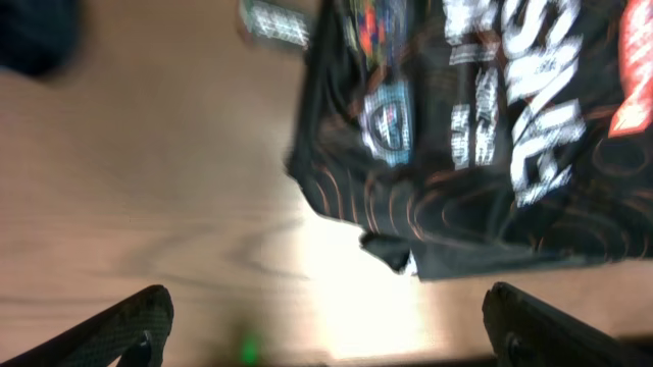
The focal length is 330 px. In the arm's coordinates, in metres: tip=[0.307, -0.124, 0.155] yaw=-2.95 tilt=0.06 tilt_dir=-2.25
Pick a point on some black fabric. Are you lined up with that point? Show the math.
Black fabric: pixel (439, 209)
Where the gripper would land: (317, 141)
Gap right in the picture ≈ 0.096 m
Gap up in the picture ≈ -0.054 m
Picture right, in the arm's axes = (cos(yaw), sin(yaw)) = (cos(-2.95), sin(-2.95)) = (-0.982, -0.190)
Picture up, in the arm's axes = (-sin(yaw), cos(yaw)) = (0.190, -0.982)
Move = gap right × picture right + gap up × picture up = 0.096 × (-0.982, -0.190) + (-0.054) × (0.190, -0.982) = (-0.105, 0.035) m
New position = tip + move = (0.307, -0.124) + (-0.105, 0.035) = (0.202, -0.089) m
Distance to move = √((-0.105)² + 0.035²) = 0.111 m
Lined up (within 0.02 m)? 0.111 ≥ 0.02, so no
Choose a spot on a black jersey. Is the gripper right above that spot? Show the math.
Black jersey: pixel (461, 157)
Where the gripper would land: (317, 141)
Gap right in the picture ≈ 0.110 m
Gap up in the picture ≈ -0.012 m
Picture right, in the arm's axes = (cos(yaw), sin(yaw)) = (cos(-2.95), sin(-2.95)) = (-0.982, -0.190)
Picture up, in the arm's axes = (-sin(yaw), cos(yaw)) = (0.190, -0.982)
Move = gap right × picture right + gap up × picture up = 0.110 × (-0.982, -0.190) + (-0.012) × (0.190, -0.982) = (-0.110, -0.009) m
New position = tip + move = (0.307, -0.124) + (-0.110, -0.009) = (0.197, -0.133) m
Distance to move = √((-0.110)² + (-0.009)²) = 0.110 m
Lined up (within 0.02 m)? 0.110 ≥ 0.02, so no
